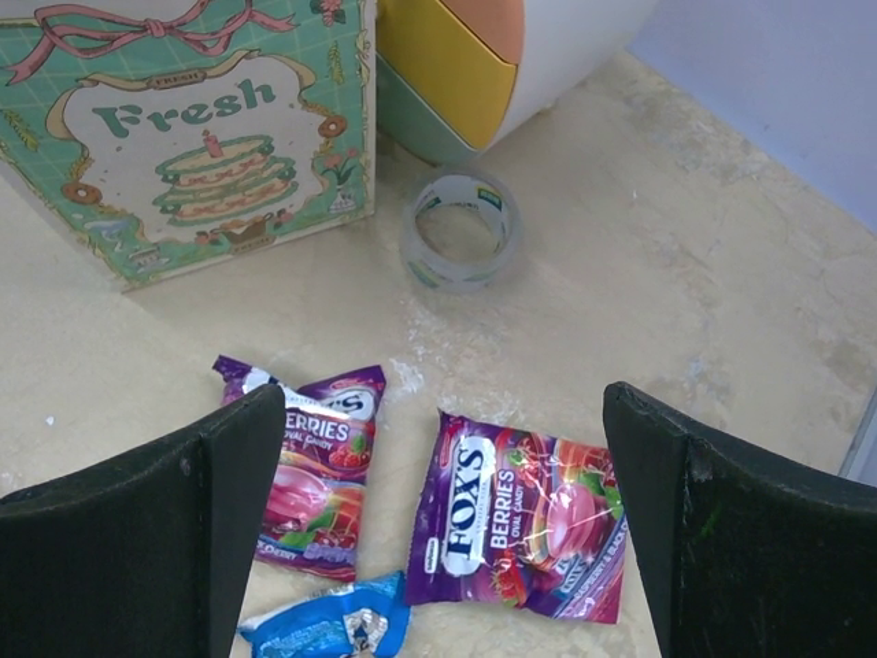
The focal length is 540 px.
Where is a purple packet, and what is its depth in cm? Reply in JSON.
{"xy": [522, 524], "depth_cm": 36.8}
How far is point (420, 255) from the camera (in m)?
0.414
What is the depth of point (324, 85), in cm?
30.0
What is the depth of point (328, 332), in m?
0.428
